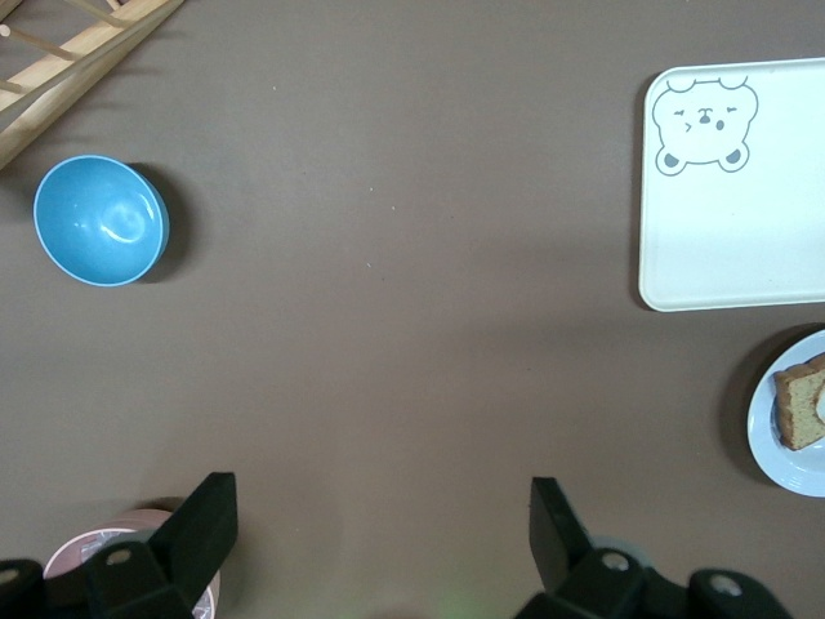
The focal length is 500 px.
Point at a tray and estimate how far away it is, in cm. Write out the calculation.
Location: (731, 237)
Edges: (732, 65), (732, 306)
Apparent size = 306 - 65 = 241 px
Real size ≈ 26.9 cm
Depth = focal length * real size / apparent size = 500 * 26.9 / 241 = 55.8 cm
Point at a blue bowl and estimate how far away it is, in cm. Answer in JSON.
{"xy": [101, 218], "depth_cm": 55.8}
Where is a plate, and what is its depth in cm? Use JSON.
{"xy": [797, 471], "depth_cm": 61.4}
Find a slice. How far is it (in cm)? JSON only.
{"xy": [801, 386], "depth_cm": 57.0}
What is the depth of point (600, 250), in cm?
58.3
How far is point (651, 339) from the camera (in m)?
0.605
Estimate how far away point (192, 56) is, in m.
0.538
